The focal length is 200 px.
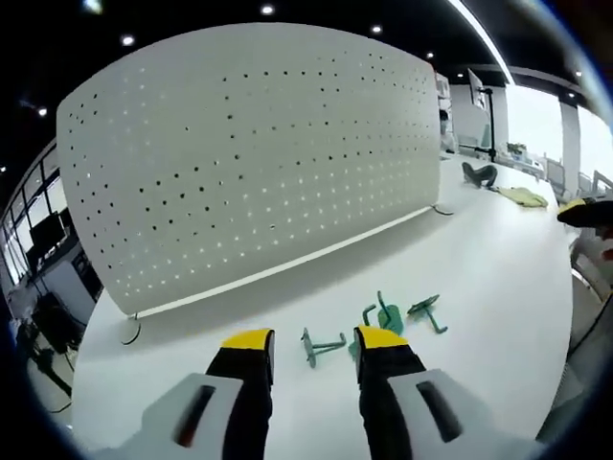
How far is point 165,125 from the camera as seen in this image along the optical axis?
0.529 ft

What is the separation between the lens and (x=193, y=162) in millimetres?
197

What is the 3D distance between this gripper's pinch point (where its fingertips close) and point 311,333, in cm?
9.7

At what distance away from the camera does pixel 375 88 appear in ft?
0.84

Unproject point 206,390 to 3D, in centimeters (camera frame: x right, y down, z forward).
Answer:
(-3.9, 5.8, 5.1)

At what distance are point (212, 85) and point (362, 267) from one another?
0.32 metres

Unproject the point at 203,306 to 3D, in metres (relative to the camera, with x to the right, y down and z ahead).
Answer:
(-0.156, 0.103, 0.250)

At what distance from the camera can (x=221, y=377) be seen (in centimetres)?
6.1

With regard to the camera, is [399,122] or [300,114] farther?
[399,122]

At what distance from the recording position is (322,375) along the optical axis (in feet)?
0.51

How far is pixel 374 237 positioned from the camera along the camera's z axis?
0.36 metres

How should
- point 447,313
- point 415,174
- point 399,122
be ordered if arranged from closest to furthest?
point 447,313, point 399,122, point 415,174

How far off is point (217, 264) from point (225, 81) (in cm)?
24.0

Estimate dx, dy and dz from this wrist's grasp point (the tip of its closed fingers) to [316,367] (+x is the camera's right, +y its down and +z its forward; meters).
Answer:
(0.007, 0.077, 0.041)

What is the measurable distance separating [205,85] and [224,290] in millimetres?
281

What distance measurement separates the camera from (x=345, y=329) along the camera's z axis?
20.2cm

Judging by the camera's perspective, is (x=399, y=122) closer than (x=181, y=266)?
No

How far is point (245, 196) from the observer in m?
0.24

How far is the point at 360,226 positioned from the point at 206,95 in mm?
314

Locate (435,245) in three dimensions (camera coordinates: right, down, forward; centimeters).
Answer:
(21.8, 2.0, 31.0)

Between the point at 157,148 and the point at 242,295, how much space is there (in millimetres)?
225

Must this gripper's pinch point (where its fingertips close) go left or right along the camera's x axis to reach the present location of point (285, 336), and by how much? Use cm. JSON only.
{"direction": "left", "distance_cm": 2.6}

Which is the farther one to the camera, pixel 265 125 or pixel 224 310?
pixel 224 310

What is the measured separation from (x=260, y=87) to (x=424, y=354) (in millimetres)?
348

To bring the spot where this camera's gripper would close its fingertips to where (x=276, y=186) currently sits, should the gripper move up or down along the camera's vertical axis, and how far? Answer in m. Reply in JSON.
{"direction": "up", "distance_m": 0.113}

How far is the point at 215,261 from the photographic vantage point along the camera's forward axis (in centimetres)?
25.6

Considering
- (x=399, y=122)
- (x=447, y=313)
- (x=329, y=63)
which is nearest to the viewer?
(x=447, y=313)
